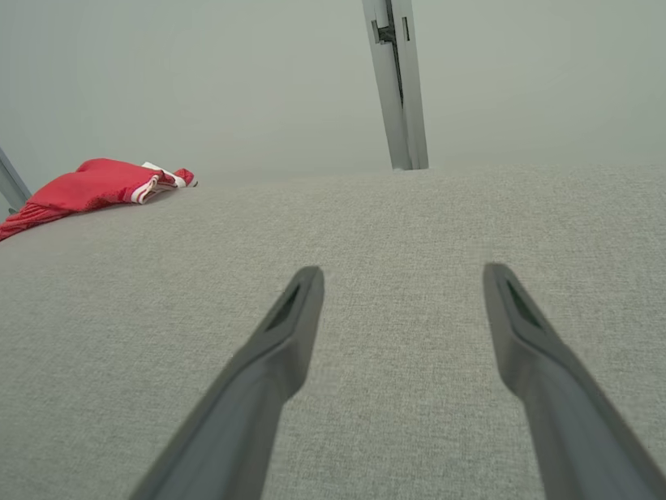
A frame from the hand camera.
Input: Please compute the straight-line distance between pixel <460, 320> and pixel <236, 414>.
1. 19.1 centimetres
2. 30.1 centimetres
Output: 1
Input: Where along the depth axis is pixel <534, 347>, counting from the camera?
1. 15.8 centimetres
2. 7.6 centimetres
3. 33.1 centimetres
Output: 2
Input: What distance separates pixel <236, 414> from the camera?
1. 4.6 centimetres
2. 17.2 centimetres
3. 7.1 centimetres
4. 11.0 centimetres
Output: 3
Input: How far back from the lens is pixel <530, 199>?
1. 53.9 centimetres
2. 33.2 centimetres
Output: 2
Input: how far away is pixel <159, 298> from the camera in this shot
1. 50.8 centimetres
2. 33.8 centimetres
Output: 2
